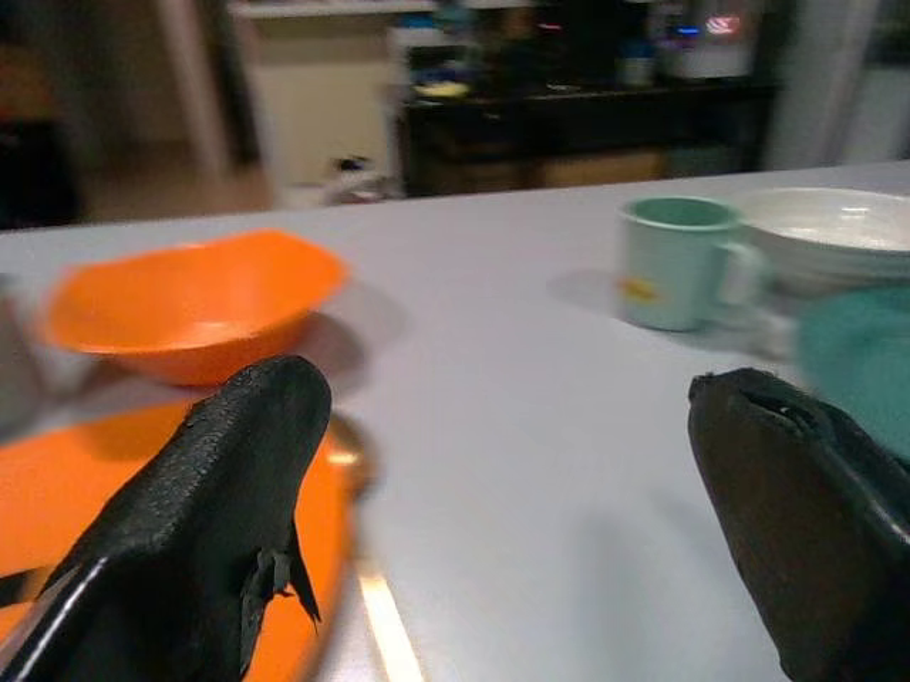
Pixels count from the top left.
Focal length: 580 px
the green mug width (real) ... 8.7 cm
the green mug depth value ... 39.2 cm
